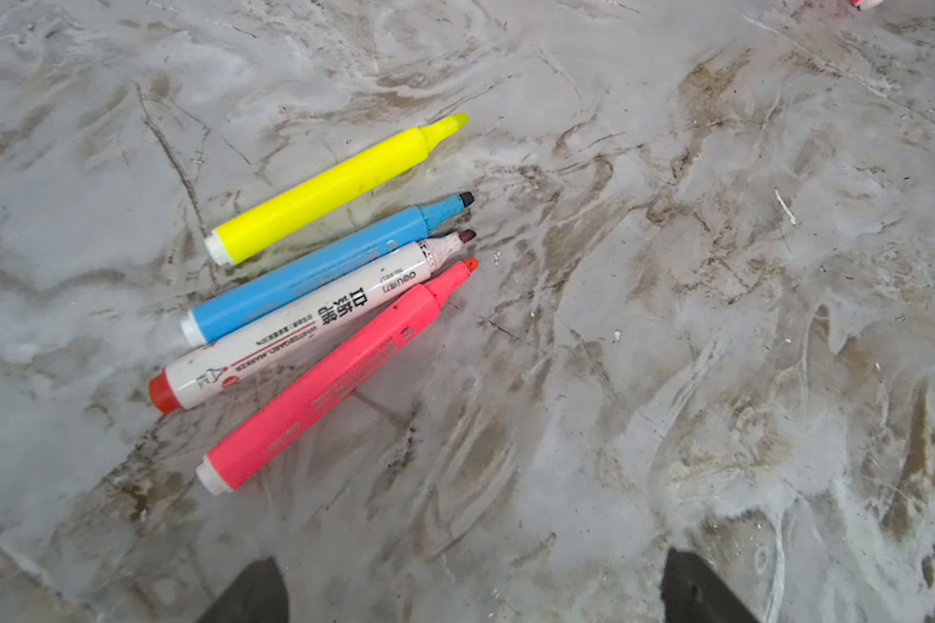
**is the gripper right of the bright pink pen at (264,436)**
Yep.

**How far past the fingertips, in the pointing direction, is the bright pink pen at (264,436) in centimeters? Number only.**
8

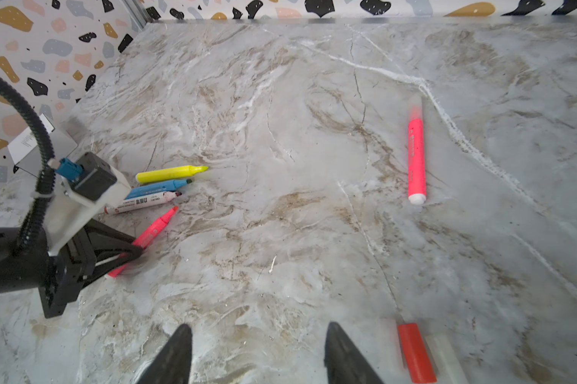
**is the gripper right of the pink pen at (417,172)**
Nope.

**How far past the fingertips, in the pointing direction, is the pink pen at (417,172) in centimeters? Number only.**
18

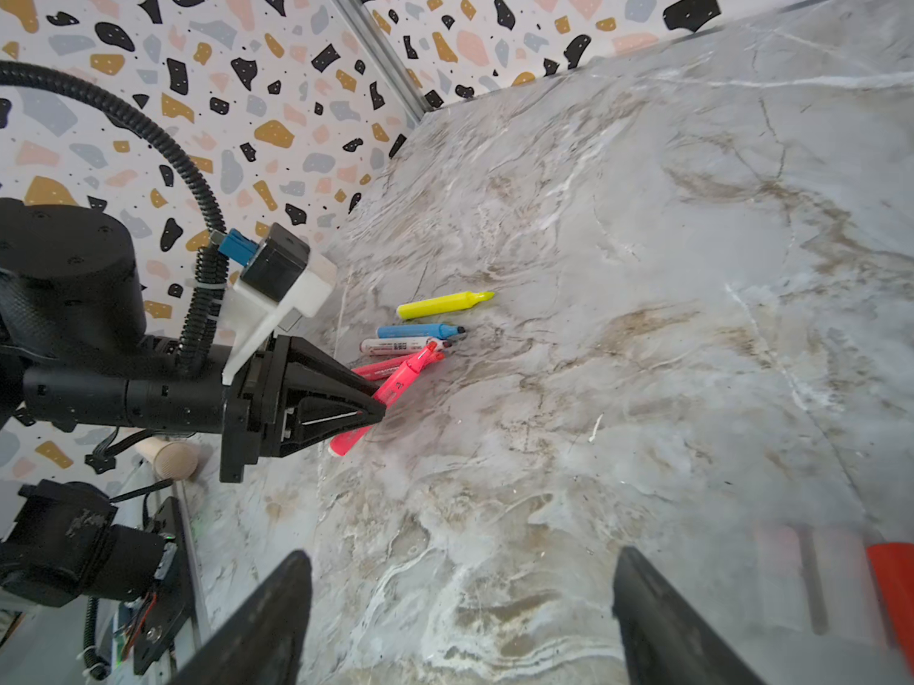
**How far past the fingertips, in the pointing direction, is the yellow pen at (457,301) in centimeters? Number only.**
30

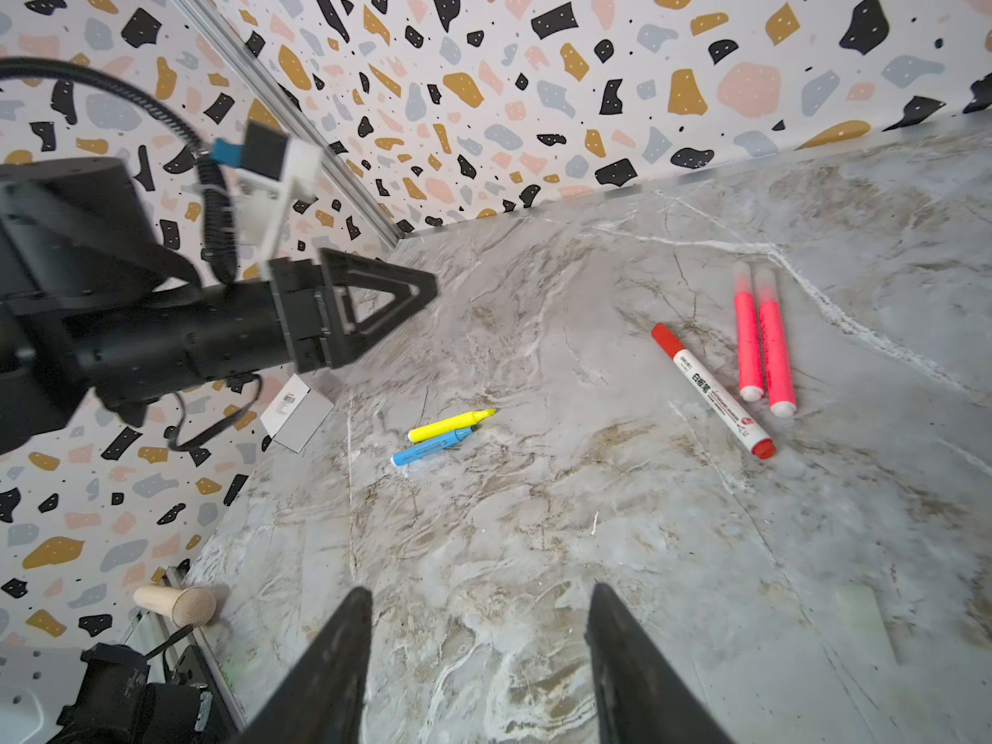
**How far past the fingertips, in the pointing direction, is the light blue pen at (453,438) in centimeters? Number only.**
33

